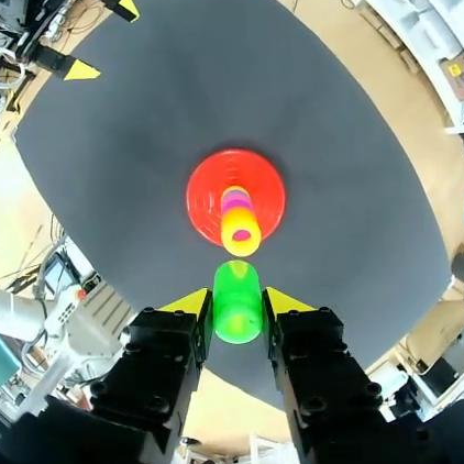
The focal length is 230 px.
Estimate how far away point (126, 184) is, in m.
0.394
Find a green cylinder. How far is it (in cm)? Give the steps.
Location: (234, 301)
Opposite edges: (212, 301), (263, 301)
Size in the image = 263 - 212 = 51 px
Real size ~ 2.4 cm
Depth = focal length * real size / size in the image = 230 * 2.4 / 51 = 10.8 cm
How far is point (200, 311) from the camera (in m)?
0.091
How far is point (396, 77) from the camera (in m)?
1.049
